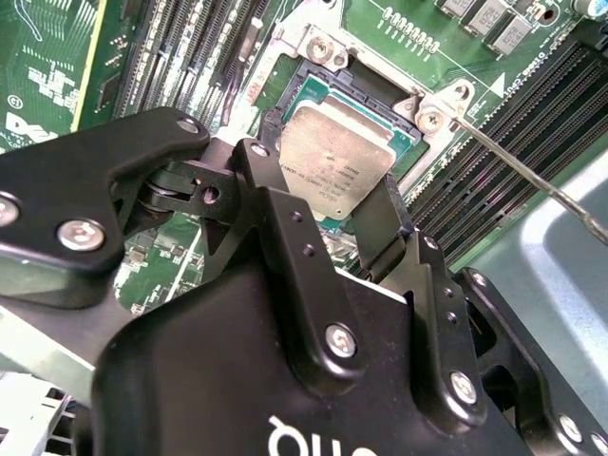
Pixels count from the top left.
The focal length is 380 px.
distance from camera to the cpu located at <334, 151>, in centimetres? About 14.3 cm.
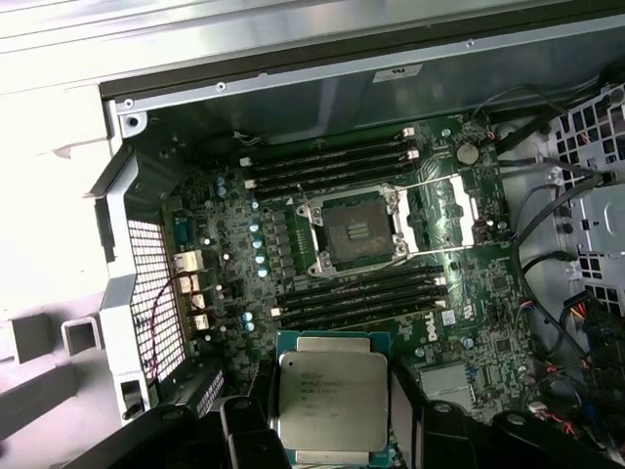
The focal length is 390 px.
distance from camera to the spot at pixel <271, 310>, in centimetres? About 33.5 cm.
